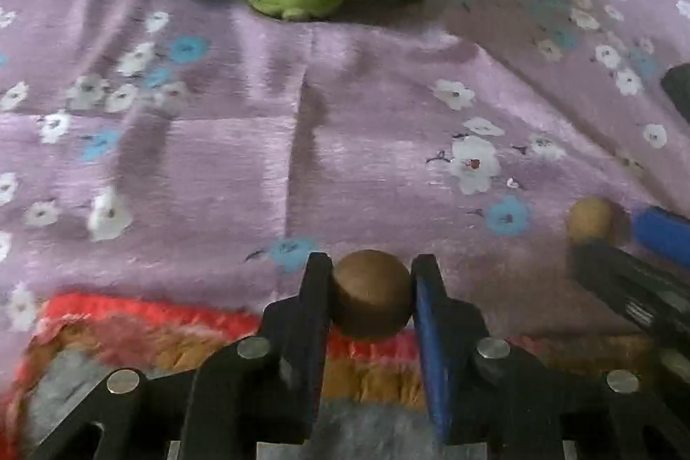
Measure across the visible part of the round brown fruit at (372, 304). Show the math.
True span ~ 2.5 cm
Edge pixels: (372, 249), (372, 341)
Span in the image = 341 - 249 = 92 px
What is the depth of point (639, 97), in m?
0.23
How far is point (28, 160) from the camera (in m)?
0.17
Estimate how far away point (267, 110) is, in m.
0.20
